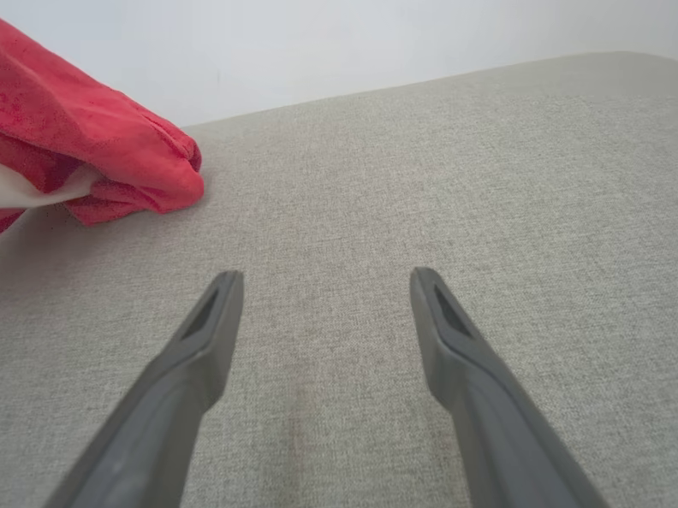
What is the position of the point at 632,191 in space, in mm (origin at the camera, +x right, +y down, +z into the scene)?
(154, -33, 218)

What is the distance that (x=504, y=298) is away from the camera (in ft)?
0.59

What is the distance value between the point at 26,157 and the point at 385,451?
0.695 feet

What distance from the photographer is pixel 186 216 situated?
0.858 feet

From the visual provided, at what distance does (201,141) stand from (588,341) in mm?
325

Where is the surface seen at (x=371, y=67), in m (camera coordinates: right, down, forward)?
(0.044, -0.248, 0.568)

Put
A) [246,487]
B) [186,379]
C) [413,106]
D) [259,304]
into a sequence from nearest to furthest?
1. [186,379]
2. [246,487]
3. [259,304]
4. [413,106]

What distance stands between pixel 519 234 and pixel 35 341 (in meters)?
0.24

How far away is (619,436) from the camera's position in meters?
0.13

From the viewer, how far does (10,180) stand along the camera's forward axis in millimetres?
197

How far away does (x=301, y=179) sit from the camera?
0.28 m

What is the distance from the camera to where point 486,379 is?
0.08 metres

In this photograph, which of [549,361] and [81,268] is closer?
[549,361]

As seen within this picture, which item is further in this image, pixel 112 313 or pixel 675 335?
pixel 112 313

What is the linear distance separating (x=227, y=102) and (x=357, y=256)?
0.46m

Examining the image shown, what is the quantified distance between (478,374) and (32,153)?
22.9 cm

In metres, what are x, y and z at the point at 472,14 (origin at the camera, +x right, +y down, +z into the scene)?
(0.168, -0.302, 0.534)

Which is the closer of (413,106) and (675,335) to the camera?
(675,335)

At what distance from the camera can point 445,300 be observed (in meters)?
0.10

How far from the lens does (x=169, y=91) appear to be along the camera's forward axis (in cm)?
57.9

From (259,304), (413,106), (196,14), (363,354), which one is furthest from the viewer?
(196,14)

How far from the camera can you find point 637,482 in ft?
0.40

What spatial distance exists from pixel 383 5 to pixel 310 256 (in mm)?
444
